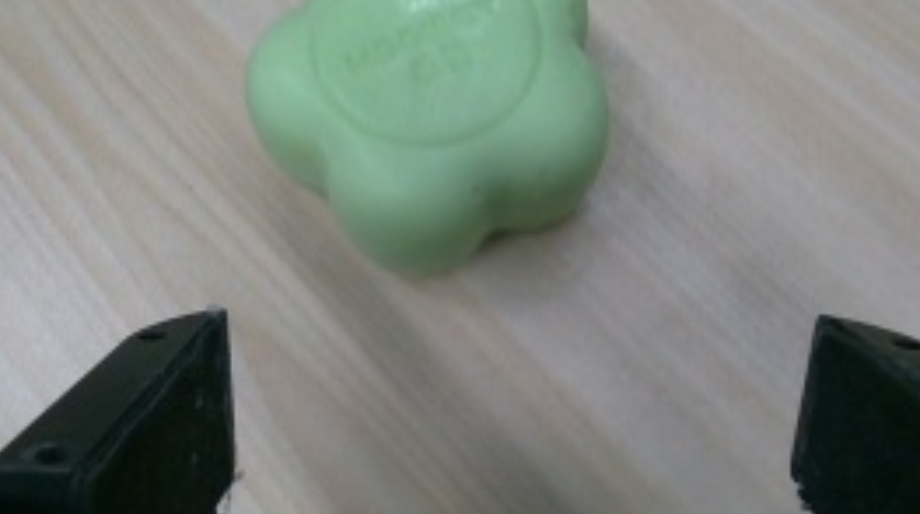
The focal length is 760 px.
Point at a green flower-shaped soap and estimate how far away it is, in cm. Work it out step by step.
Pixel: (428, 96)
Endpoints: (256, 122), (585, 57)
Apparent size = sqrt((585 - 256)^2 + (122 - 57)^2) = 335 px
Physical size ≈ 5.8 cm
Distance from the camera = focal length * physical size / apparent size = 760 * 5.8 / 335 = 13.2 cm
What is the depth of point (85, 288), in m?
0.157
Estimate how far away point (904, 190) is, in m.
0.156
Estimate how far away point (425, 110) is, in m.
0.125
